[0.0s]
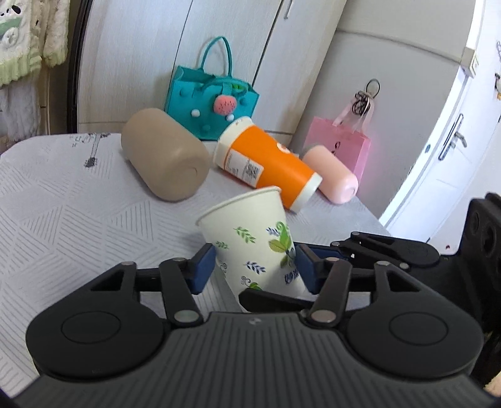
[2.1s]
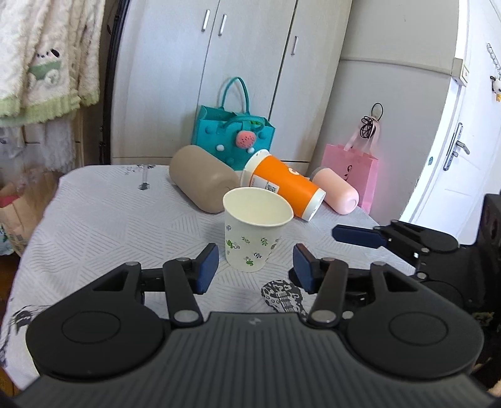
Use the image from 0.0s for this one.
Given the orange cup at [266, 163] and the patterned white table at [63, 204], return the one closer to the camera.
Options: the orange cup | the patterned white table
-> the patterned white table
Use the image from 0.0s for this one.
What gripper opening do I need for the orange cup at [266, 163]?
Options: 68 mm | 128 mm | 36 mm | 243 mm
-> 68 mm
